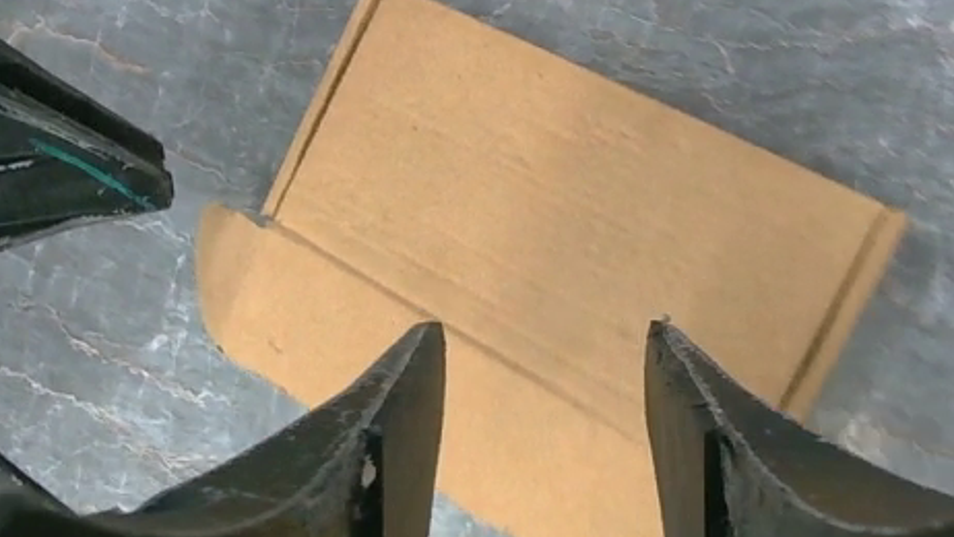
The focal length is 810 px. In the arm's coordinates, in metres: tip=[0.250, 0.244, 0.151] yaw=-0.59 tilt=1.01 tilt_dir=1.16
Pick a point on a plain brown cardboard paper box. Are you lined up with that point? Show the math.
Plain brown cardboard paper box: at (478, 184)
Where the gripper would land if lowered straight down: (628, 340)
Error right in the image ≈ -0.046 m
Error up in the image ≈ 0.047 m
Image right, in the arm's axes = (cos(yaw), sin(yaw)) = (cos(-0.59), sin(-0.59)) = (0.831, -0.556)
Image up, in the arm's axes = (-sin(yaw), cos(yaw)) = (0.556, 0.831)
Move = error right · image right + error up · image up = -0.046 · (0.831, -0.556) + 0.047 · (0.556, 0.831) = (-0.012, 0.065) m
New position = tip + move = (0.250, 0.244) + (-0.012, 0.065) = (0.238, 0.309) m
Length of the move = √((-0.012)² + 0.065²) = 0.066 m
Lined up (within 0.02 m)? 0.066 ≥ 0.02, so no
